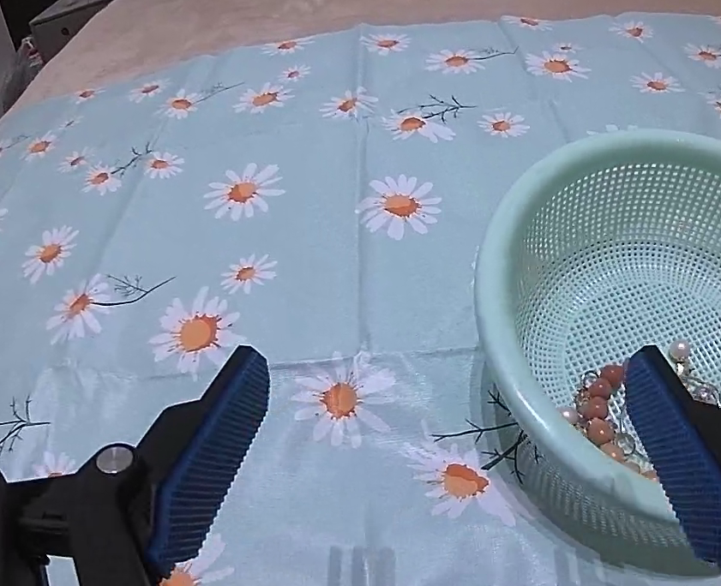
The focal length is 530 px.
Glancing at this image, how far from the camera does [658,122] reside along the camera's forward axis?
1.257ft

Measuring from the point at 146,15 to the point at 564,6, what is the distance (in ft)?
2.425

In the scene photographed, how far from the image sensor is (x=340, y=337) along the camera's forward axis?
0.296 metres

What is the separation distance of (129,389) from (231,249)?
122mm

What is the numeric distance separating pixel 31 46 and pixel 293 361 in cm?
192.8

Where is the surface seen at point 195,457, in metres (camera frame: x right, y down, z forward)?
(-0.029, 0.029, 0.085)

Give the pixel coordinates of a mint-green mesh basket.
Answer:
(691, 170)

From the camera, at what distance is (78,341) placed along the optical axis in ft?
1.056

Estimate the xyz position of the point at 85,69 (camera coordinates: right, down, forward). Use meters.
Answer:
(-0.451, -0.326, 0.701)

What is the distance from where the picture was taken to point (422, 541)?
0.216 meters

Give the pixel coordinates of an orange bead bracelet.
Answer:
(597, 397)

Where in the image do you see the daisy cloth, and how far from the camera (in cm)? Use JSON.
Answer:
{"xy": [309, 256], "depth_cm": 34.3}

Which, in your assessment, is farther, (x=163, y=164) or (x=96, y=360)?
(x=163, y=164)

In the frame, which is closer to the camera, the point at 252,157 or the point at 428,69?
the point at 252,157

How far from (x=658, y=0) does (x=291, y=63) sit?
1.733 feet

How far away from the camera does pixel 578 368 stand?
0.258 metres

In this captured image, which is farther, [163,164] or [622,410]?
[163,164]

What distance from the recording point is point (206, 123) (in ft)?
1.610

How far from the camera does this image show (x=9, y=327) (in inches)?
13.37

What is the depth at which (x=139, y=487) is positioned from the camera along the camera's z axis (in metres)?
0.078
